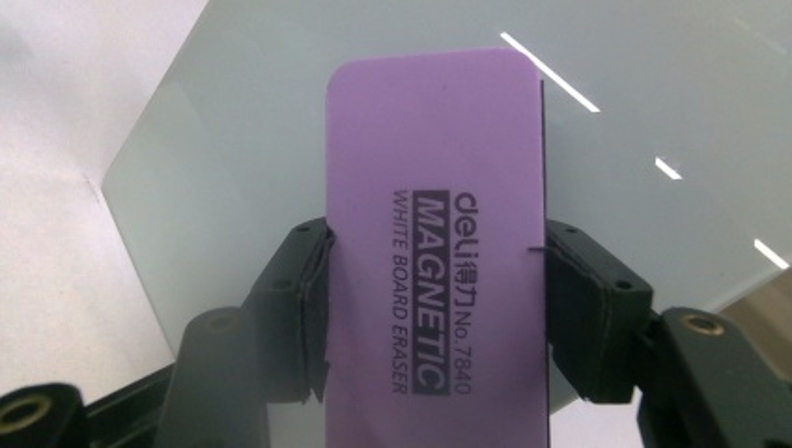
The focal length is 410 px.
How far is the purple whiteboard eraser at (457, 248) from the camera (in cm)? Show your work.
Real size ~ 3.9 cm
Edges: (335, 248), (529, 248)
Size in pixels = 529 - 335 = 194 px
Depth = focal length * real size / size in pixels = 410 * 3.9 / 194 = 8.2 cm
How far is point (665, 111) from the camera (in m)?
0.104
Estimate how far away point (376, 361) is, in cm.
8.0
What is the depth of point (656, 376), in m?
0.062
